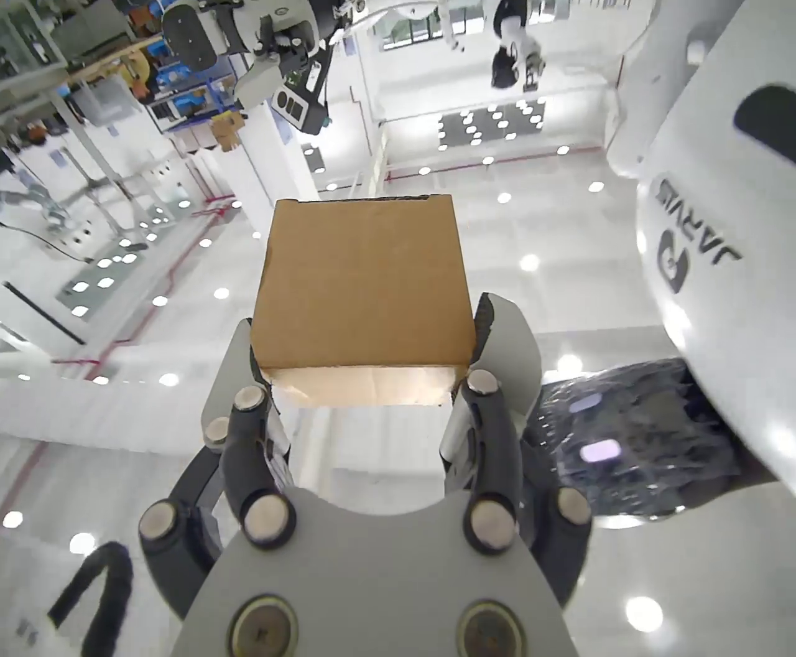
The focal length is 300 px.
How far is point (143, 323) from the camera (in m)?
4.421
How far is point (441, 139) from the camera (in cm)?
657.6
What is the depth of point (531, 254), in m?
4.486
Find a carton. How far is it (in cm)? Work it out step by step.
Position in the image: (360, 280)
Opposite edges: (255, 306), (469, 298)
Apparent size = sqrt((469 - 255)^2 + (306 - 298)^2) = 214 px
Physical size ≈ 7.6 cm
Depth = focal length * physical size / apparent size = 300 * 7.6 / 214 = 10.7 cm
